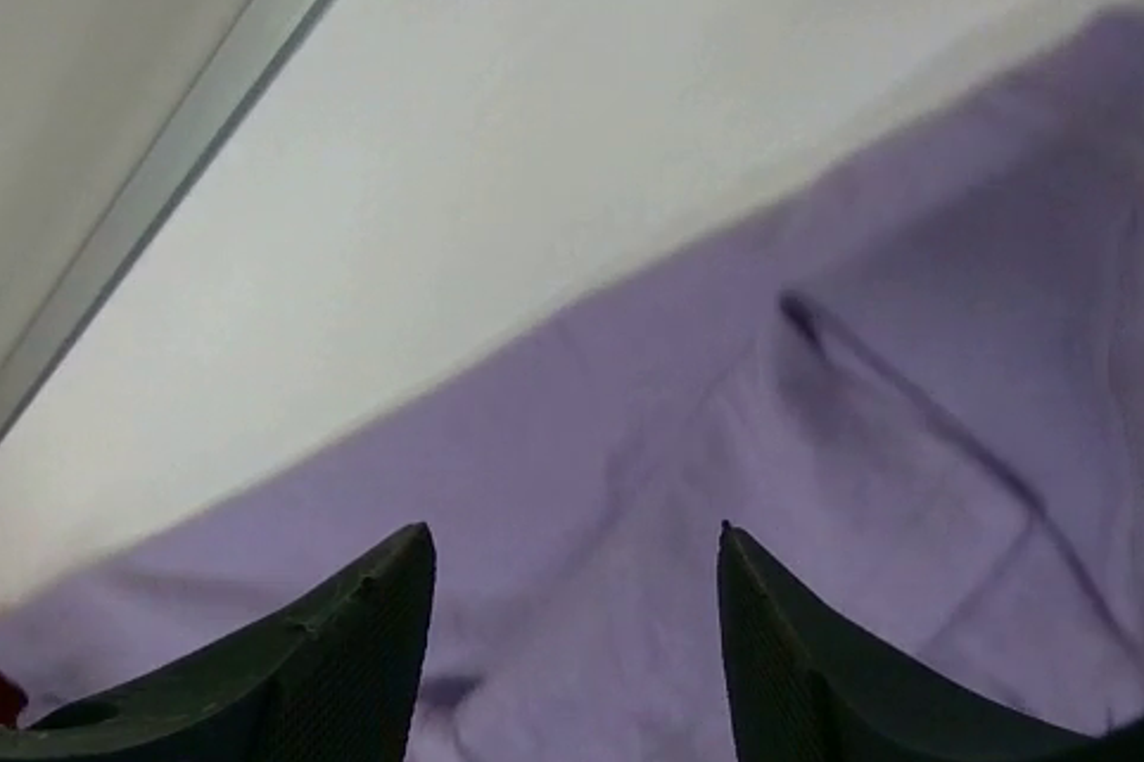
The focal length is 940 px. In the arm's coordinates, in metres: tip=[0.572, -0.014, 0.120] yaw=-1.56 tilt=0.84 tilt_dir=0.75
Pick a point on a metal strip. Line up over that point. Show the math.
Metal strip: at (281, 17)
Going straight down, the gripper lands at: (816, 422)
Gap right in the image ≈ -0.189 m
Gap up in the image ≈ 0.101 m
Image right, in the arm's axes = (cos(yaw), sin(yaw)) = (cos(-1.56), sin(-1.56)) = (0.011, -1.000)
Image up, in the arm's axes = (-sin(yaw), cos(yaw)) = (1.000, 0.011)
Move = gap right × image right + gap up × image up = -0.189 × (0.011, -1.000) + 0.101 × (1.000, 0.011) = (0.099, 0.190) m
New position = tip + move = (0.572, -0.014) + (0.099, 0.190) = (0.671, 0.176) m
Length of the move = √(0.099² + 0.190²) = 0.214 m
Lined up before the move (within 0.02 m)? 0.214 ≥ 0.02, so no
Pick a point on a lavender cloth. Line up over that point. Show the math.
Lavender cloth: at (891, 373)
Going straight down, the gripper lands at: (816, 422)
Gap right in the image ≈ 0.017 m
Gap up in the image ≈ 0.015 m
Image right, in the arm's axes = (cos(yaw), sin(yaw)) = (cos(-1.56), sin(-1.56)) = (0.011, -1.000)
Image up, in the arm's axes = (-sin(yaw), cos(yaw)) = (1.000, 0.011)
Move = gap right × image right + gap up × image up = 0.017 × (0.011, -1.000) + 0.015 × (1.000, 0.011) = (0.015, -0.017) m
New position = tip + move = (0.572, -0.014) + (0.015, -0.017) = (0.587, -0.031) m
Length of the move = √(0.015² + (-0.017)²) = 0.023 m
Lined up before the move (within 0.02 m)? 0.023 ≥ 0.02, so no
